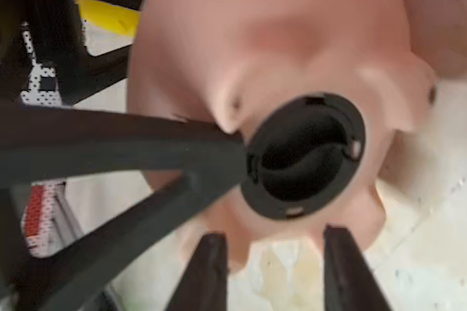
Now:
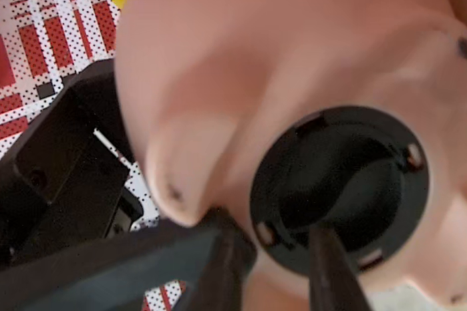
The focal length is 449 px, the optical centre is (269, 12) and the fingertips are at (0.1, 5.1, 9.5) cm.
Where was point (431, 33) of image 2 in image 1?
[419, 74]
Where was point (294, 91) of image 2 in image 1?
[321, 71]
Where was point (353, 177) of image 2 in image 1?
[315, 148]
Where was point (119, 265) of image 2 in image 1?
[158, 141]
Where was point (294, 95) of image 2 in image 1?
[319, 74]
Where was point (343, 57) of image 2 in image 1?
[359, 64]
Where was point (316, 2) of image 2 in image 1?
[359, 21]
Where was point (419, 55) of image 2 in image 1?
[401, 86]
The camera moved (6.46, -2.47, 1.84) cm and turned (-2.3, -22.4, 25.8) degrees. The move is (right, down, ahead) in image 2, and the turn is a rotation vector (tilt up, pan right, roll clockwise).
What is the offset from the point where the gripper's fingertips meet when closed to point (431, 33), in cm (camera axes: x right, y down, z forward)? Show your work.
In image 1: (419, 74)
Lens distortion: small
With the camera's turn undone = (419, 74) rotated by (2.3, 22.4, -25.8) degrees = (663, -66)
Disparity in x = 663 - 431 = 232 px
Pixels from centre = 663 - 269 = 394 px
Depth = (focal length × move right - pixels from centre × move ahead) / disparity = (449 × 6.46 - 394 × 1.84) / 232 = (2900.54 - 724.96) / 232 = 2175.58 / 232 = 9.4 cm
Right of the camera = (x - centre x) × depth / focal length = (431 - 269) × 9.4 / 449 = 3.4 cm
Down from the camera = (y - centre y) × depth / focal length = (33 - 12) × 9.4 / 449 = 0.4 cm
From the fingertips = (right, down, depth) - fingertips = (3.4, 0.4, 9.4) - (0.1, 5.1, 9.5) = (3.3, -4.7, -0.1) cm
Would the fingertips close on that exact spot? no
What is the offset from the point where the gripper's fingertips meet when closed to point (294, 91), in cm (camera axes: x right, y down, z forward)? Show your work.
In image 1: (321, 71)
Lens distortion: small
With the camera's turn undone = (321, 71) rotated by (2.3, 22.4, -25.8) degrees = (532, -15)
Disparity in x = 532 - 294 = 238 px
Pixels from centre = 532 - 269 = 263 px
Depth = (focal length × move right - pixels from centre × move ahead) / disparity = (449 × 6.46 - 263 × 1.84) / 238 = (2900.54 - 483.92) / 238 = 2416.62 / 238 = 10.2 cm
Right of the camera = (x - centre x) × depth / focal length = (294 - 269) × 10.2 / 449 = 0.6 cm
Down from the camera = (y - centre y) × depth / focal length = (91 - 12) × 10.2 / 449 = 1.8 cm
From the fingertips = (right, down, depth) - fingertips = (0.6, 1.8, 10.2) - (0.1, 5.1, 9.5) = (0.5, -3.3, 0.7) cm
Would the fingertips close on that exact spot? no
